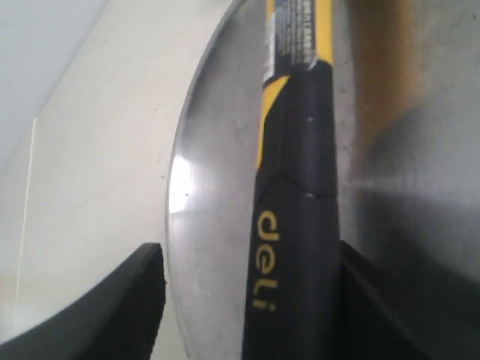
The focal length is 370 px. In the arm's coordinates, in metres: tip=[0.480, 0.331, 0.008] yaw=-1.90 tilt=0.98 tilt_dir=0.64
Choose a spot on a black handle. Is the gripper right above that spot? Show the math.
Black handle: at (296, 225)
Spot straight below the gripper: (302, 263)
Offset right in the image ~ 0.031 m
Offset up in the image ~ 0.016 m
Image right, in the arm's axes = (cos(yaw), sin(yaw)) = (cos(-1.90), sin(-1.90)) = (-0.323, -0.946)
Image up, in the arm's axes = (-sin(yaw), cos(yaw)) = (0.946, -0.323)
Move = offset right * image right + offset up * image up = 0.031 * (-0.323, -0.946) + 0.016 * (0.946, -0.323) = (0.005, -0.034) m
Target = tip + move = (0.480, 0.331) + (0.005, -0.034) = (0.485, 0.297) m
Length of the move = sqrt(0.005**2 + (-0.034)**2) = 0.034 m
Lined up (within 0.02 m)? 0.034 >= 0.02, so no
